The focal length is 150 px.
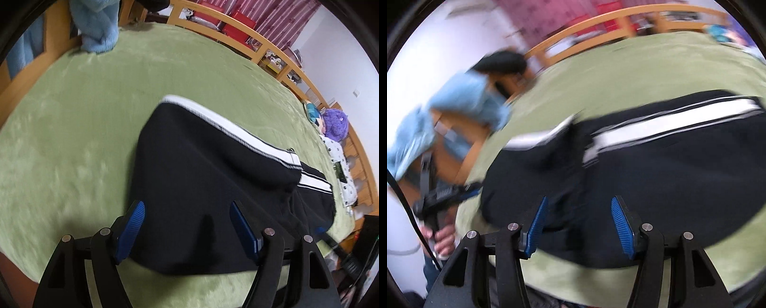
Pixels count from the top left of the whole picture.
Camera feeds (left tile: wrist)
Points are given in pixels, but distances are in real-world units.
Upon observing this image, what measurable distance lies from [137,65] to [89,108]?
7.90 inches

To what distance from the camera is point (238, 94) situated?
41.7 cm

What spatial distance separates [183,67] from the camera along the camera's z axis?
1.251 ft

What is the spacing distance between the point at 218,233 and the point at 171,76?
0.36 metres

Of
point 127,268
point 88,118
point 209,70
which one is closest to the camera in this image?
point 127,268

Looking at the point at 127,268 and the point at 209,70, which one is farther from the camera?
the point at 209,70

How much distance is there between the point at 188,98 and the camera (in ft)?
0.99

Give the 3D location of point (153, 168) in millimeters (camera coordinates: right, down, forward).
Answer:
(-39, 5, 160)

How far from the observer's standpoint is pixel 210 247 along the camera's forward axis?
5.75 inches

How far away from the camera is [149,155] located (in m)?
0.17

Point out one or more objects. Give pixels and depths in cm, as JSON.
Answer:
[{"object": "black pants", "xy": [213, 179], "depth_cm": 17.5}, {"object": "green blanket", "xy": [82, 118], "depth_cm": 18.3}]

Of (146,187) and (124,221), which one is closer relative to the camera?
(124,221)

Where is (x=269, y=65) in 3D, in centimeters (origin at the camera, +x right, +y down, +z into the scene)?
(102.5, -123.6, 129.4)

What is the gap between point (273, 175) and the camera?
0.20 meters

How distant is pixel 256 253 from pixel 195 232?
0.10 metres

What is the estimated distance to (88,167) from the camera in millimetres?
158

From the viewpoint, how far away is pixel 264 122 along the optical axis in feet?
1.31

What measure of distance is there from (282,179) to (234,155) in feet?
0.33
